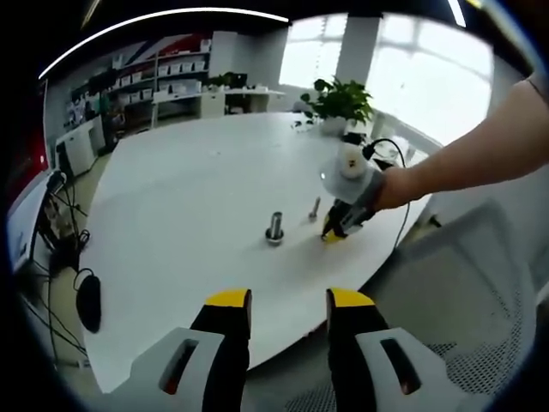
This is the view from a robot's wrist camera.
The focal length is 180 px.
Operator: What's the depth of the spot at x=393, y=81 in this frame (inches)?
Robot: 70.0
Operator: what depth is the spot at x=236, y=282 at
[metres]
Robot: 0.268
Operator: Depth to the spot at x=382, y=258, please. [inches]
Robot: 13.7
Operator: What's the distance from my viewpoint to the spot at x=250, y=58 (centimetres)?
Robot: 395.9
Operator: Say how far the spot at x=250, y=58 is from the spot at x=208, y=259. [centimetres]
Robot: 593.0
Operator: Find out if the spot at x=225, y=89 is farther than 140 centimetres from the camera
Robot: Yep
